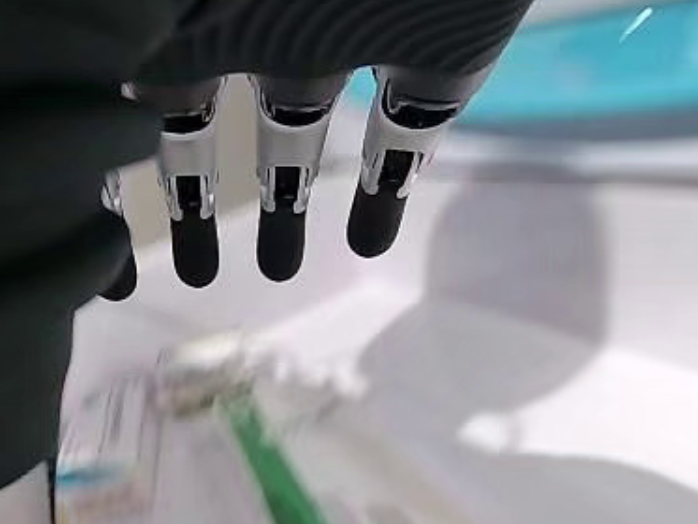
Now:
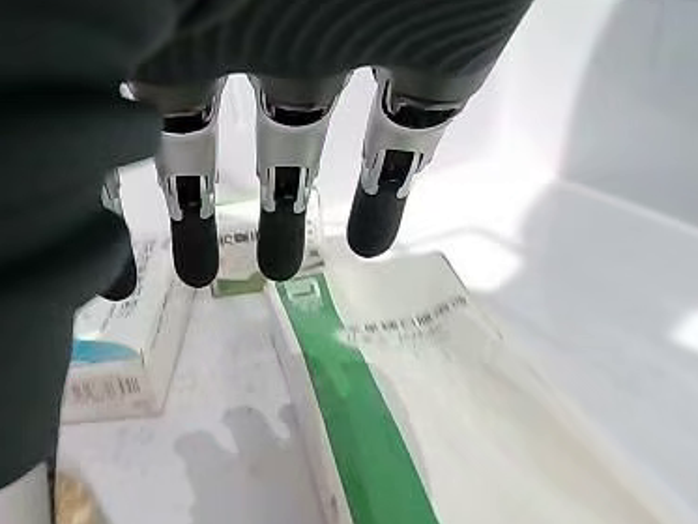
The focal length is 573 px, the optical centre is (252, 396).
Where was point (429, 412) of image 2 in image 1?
[327, 473]
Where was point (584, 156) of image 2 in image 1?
[430, 276]
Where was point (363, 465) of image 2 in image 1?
[289, 512]
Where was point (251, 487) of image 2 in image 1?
out of view
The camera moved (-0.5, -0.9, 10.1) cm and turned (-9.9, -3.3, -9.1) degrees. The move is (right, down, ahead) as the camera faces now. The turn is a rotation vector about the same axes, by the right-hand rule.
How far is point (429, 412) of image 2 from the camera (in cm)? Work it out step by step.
Same point in image 1: (327, 473)
Lens distortion: small
Corrected for the turn = (327, 473) rotated by (9.9, 3.3, 9.1) degrees = (355, 388)
Shift in x = 355 - 429 = -74 px
Pixels from centre = 355 - 252 = 103 px
Depth = (focal length · move right - pixels from centre · move ahead) / shift = (573 · (-0.5) - 103 · 10.1) / (-74) = (-286.5 - 1040.3) / (-74) = -1326.8 / (-74) = 17.9 cm
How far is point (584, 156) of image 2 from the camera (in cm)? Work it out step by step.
Same point in image 1: (430, 276)
Lens distortion: small
Corrected for the turn = (430, 276) rotated by (9.9, 3.3, 9.1) degrees = (503, 200)
Shift in x = 503 - 584 = -81 px
Pixels from centre = 503 - 252 = 251 px
Depth = (focal length · move right - pixels from centre · move ahead) / shift = (573 · (-0.5) - 251 · 10.1) / (-81) = (-286.5 - 2535.1) / (-81) = -2821.6 / (-81) = 34.8 cm
